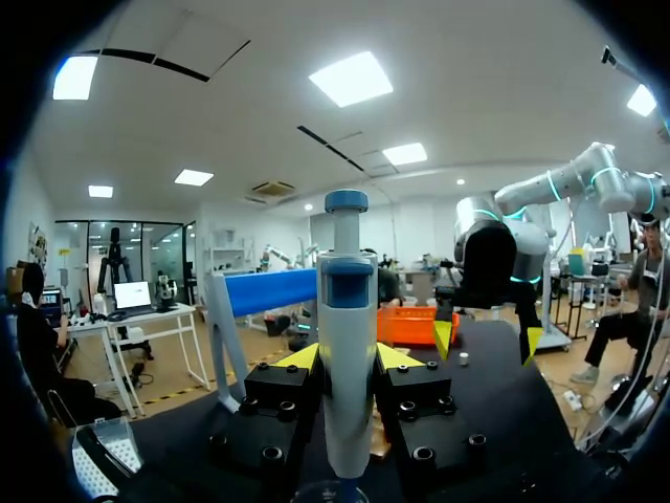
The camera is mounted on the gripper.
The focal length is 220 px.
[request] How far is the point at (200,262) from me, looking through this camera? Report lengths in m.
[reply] Somewhere near 4.16 m.
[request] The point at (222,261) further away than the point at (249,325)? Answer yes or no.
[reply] yes
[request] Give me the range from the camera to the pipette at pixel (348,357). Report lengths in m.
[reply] I'd say 0.09 m.
